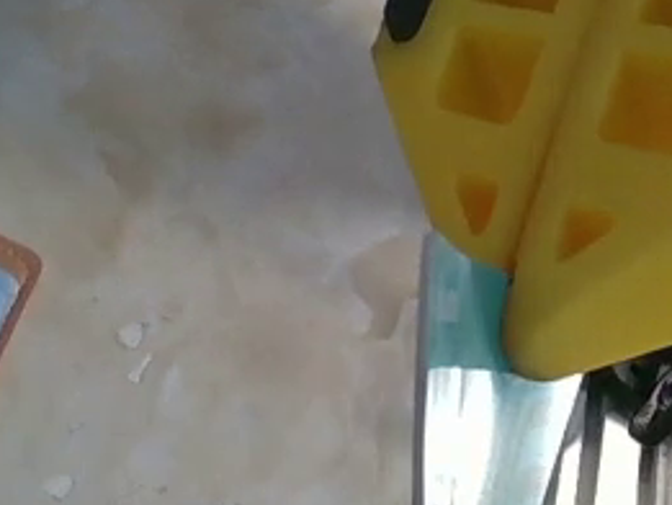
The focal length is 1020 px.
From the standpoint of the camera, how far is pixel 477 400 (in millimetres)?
101

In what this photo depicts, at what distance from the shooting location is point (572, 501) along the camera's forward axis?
0.36 meters

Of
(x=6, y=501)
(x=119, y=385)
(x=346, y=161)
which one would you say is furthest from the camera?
(x=346, y=161)

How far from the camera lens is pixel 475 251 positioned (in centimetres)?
10.7

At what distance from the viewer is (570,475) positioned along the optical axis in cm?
36.4

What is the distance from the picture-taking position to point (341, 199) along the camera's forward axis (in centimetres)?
36.1

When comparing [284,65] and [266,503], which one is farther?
[284,65]

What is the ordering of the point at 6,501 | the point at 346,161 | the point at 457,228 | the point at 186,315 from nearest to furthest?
the point at 457,228 < the point at 6,501 < the point at 186,315 < the point at 346,161

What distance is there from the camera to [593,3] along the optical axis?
0.348ft

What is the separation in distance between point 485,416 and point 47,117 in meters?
0.24

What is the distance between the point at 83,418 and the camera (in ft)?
0.90

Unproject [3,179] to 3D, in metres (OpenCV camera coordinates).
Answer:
(-0.093, -0.021, 0.292)

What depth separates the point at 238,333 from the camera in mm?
312

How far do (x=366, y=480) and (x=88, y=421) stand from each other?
3.48 inches

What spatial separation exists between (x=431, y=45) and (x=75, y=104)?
0.22 m

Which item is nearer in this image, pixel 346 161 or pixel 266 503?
pixel 266 503

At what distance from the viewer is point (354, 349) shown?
1.097 feet

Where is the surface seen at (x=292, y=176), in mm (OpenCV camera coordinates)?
(-15, -27, 353)

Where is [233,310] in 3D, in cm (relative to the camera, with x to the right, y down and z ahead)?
(-3.1, 1.7, 31.5)

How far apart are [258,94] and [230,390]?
113 mm

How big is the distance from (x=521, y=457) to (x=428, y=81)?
4.4 cm

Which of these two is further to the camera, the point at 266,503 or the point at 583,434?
the point at 583,434

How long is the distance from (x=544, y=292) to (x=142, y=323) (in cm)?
20.9
